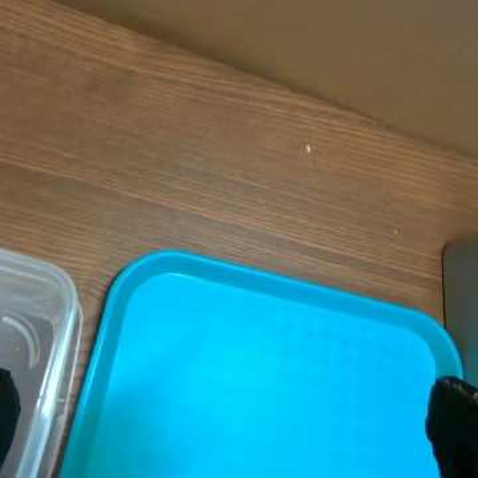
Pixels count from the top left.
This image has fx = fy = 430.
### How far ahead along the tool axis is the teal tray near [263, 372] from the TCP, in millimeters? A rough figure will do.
About 183 mm

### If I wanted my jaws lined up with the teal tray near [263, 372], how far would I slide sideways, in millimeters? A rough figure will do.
31 mm to the right

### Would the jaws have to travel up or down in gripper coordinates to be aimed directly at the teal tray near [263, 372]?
Down

